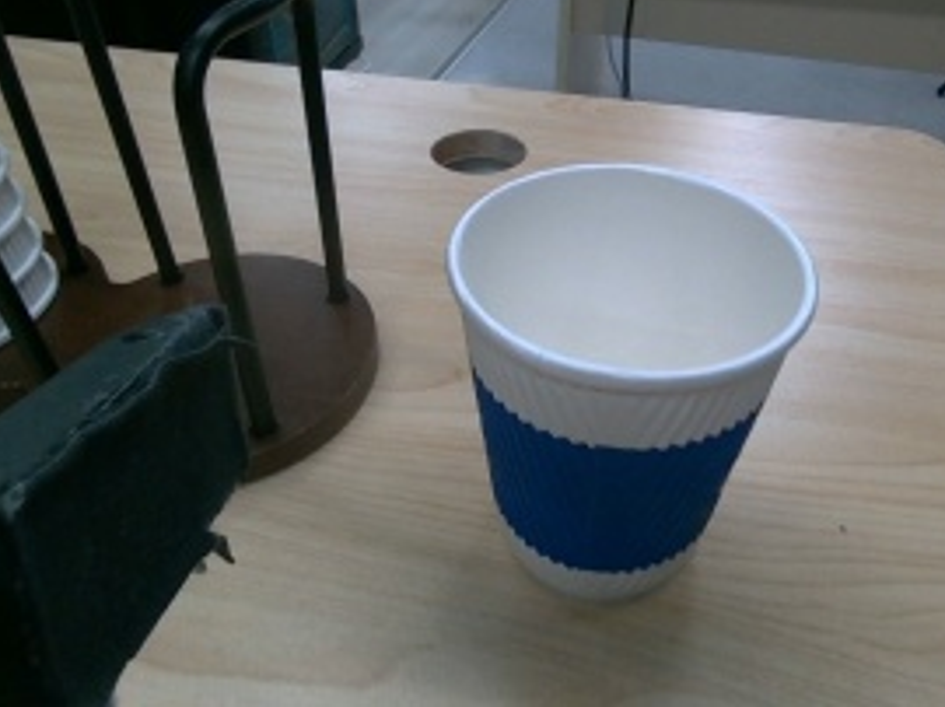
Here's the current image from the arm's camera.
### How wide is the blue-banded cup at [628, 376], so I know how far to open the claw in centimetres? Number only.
6.8

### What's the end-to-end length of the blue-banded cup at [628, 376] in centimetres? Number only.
9.6

